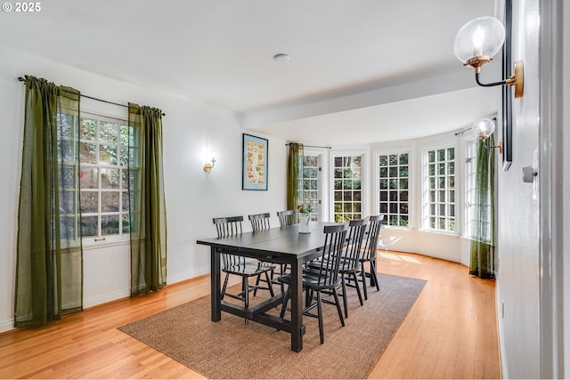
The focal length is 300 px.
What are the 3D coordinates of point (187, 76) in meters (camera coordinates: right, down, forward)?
(-1.15, -1.33, 3.48)

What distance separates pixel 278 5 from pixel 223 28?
21.4 inches

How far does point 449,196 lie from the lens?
5.40 metres

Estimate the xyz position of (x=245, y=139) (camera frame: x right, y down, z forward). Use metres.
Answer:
(-0.69, -0.89, 5.16)

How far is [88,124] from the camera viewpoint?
331 centimetres

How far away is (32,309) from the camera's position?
2777mm

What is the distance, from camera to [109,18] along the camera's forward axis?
7.55 feet

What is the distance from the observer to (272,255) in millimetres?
2521

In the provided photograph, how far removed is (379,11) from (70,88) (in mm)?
3050

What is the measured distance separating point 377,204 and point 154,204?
4685mm

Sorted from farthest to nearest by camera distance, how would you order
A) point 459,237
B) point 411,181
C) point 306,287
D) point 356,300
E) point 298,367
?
point 411,181 → point 459,237 → point 356,300 → point 306,287 → point 298,367

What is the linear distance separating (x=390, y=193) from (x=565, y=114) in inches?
245

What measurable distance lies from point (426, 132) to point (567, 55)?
5.32 metres

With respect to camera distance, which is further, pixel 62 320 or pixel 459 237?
pixel 459 237

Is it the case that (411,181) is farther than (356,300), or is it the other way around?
(411,181)

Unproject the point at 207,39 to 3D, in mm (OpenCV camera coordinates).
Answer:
(-683, -1335, 2621)

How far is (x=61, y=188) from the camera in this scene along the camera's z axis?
2965 millimetres

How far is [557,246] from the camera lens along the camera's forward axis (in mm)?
519

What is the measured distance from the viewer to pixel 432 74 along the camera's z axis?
3.29 meters

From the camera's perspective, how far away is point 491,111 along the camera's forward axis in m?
3.97

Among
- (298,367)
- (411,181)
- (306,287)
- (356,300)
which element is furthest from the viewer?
(411,181)

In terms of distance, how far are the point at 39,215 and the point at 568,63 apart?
3.62m
